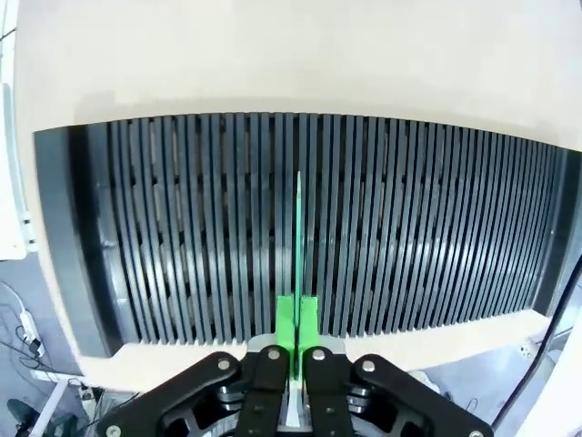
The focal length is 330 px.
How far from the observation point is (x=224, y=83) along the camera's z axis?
0.693 ft

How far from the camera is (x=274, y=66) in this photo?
0.211 meters

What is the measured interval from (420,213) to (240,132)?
0.145 meters

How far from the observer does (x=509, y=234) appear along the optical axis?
25.1cm

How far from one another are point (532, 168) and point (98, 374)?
18.53 inches

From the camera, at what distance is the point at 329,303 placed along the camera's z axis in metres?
0.249

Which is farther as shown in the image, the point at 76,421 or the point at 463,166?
the point at 76,421

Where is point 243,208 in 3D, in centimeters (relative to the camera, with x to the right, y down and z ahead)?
(-3.1, -1.3, 21.7)

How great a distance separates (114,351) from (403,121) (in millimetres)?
281

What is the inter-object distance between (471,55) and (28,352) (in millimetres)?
2025

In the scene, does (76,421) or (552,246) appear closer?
(552,246)

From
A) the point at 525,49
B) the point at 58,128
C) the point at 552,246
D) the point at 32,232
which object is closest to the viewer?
the point at 58,128

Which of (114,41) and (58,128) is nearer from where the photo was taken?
(58,128)

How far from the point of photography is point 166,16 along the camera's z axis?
0.189 m

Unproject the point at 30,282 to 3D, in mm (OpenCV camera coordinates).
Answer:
(-1184, 251, 1134)

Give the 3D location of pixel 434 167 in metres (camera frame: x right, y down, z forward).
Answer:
(0.108, -0.045, 0.224)

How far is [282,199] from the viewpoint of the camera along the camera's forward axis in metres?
0.219

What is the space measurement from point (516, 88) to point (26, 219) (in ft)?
1.967

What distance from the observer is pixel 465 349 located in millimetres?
315

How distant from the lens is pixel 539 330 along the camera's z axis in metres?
0.335

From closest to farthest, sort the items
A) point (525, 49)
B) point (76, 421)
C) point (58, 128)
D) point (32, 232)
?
point (58, 128) < point (525, 49) < point (32, 232) < point (76, 421)

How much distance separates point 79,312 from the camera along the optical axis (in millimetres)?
202

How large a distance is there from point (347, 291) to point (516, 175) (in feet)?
0.596
